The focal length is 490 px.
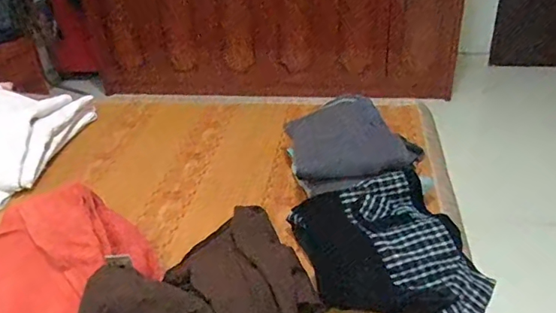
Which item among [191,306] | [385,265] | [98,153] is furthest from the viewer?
[98,153]

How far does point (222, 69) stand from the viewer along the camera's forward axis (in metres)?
2.791

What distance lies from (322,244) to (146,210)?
470 millimetres

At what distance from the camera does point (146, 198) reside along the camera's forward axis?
1256 millimetres

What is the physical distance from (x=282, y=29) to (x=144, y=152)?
56.31 inches

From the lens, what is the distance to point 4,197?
1.252 metres

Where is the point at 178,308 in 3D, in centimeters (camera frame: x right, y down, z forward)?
(-15.6, 23.7, 76.2)

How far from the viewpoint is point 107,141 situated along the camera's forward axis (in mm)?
1558

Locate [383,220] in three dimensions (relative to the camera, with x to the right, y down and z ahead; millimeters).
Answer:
(222, 134, 1025)

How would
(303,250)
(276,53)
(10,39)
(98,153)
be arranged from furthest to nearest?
1. (276,53)
2. (10,39)
3. (98,153)
4. (303,250)

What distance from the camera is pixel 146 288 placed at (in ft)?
2.533

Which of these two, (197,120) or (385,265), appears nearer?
(385,265)

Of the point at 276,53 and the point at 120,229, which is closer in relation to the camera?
the point at 120,229

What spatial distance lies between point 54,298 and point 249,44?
6.757ft

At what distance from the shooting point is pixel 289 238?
1091 millimetres

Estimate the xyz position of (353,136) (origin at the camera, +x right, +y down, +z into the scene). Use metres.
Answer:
(0.187, -0.048, 1.210)

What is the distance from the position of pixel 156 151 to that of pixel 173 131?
119 millimetres

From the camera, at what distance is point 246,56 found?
2.648 meters

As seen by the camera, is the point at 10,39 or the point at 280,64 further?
the point at 280,64

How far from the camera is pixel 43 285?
81.6cm

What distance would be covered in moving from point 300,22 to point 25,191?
1.720 meters

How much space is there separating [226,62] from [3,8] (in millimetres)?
1090

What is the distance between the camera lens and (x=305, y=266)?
985mm
